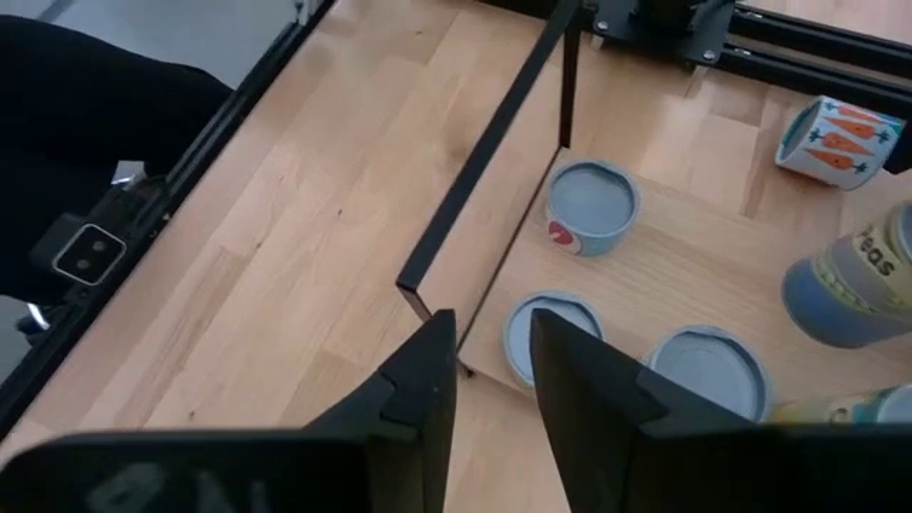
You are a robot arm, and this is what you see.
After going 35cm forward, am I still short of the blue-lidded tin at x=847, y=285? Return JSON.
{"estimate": false}

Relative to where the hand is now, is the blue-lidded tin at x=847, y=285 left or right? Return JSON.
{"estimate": "right"}

